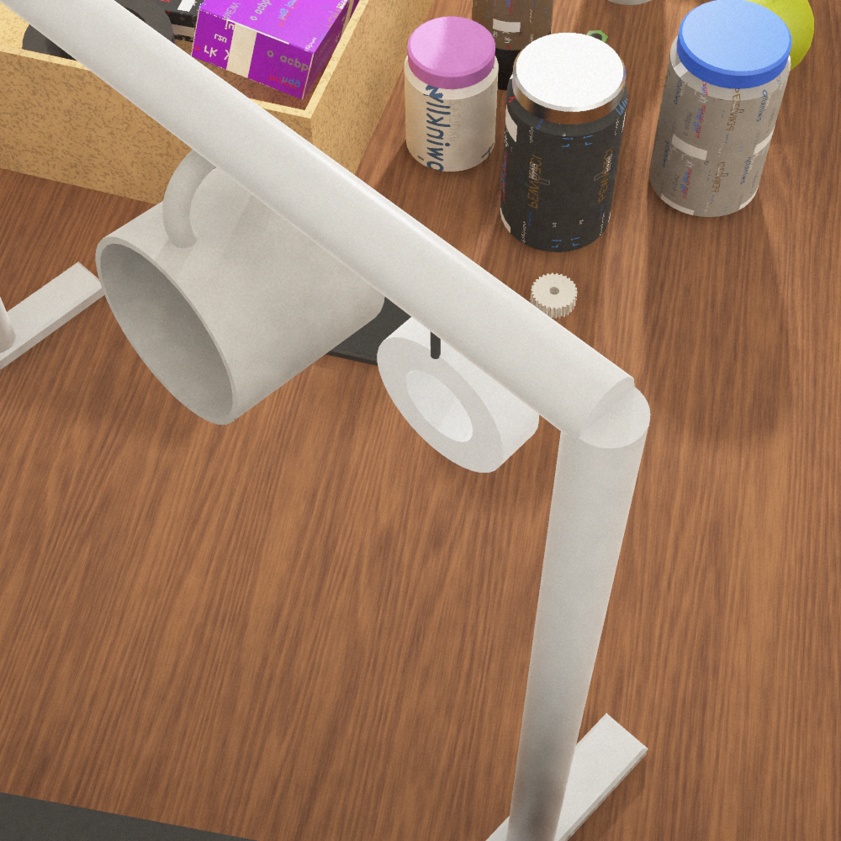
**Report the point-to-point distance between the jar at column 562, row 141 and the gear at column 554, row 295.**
11 centimetres

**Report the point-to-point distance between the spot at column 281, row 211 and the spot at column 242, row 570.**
43 centimetres

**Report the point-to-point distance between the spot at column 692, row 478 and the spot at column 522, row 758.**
30 centimetres

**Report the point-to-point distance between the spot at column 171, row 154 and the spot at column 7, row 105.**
12 centimetres

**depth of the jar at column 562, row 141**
89 centimetres

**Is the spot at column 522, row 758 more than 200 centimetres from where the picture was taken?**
no

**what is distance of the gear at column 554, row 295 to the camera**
95 centimetres

